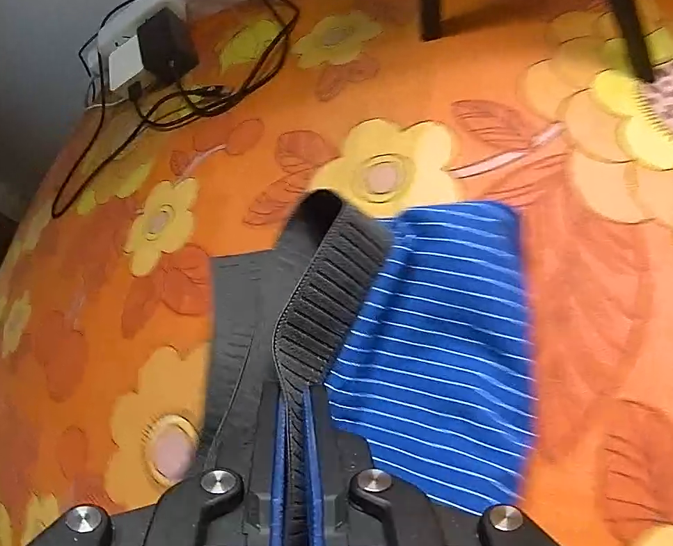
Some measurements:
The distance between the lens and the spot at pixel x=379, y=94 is 21 cm.
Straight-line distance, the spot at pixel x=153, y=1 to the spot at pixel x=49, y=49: 30 cm.
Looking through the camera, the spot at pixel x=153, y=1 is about 32 cm away.
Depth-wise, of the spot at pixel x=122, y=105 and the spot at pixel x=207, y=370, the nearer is the spot at pixel x=207, y=370.
